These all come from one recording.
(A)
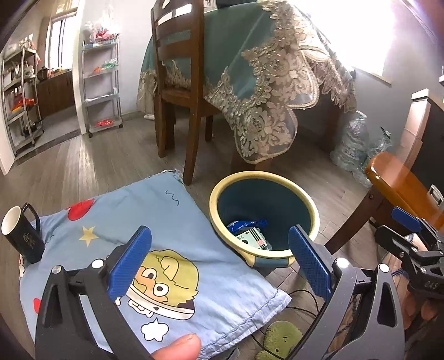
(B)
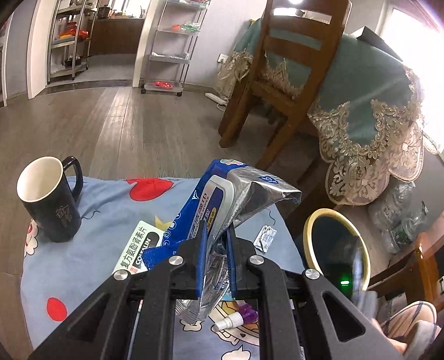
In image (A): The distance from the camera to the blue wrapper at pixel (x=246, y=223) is 496 millimeters.
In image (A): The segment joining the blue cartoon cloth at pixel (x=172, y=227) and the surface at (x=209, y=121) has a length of 933 millimeters.
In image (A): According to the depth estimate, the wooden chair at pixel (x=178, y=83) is 659 millimeters from the camera.
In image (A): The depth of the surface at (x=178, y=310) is 205 millimeters.
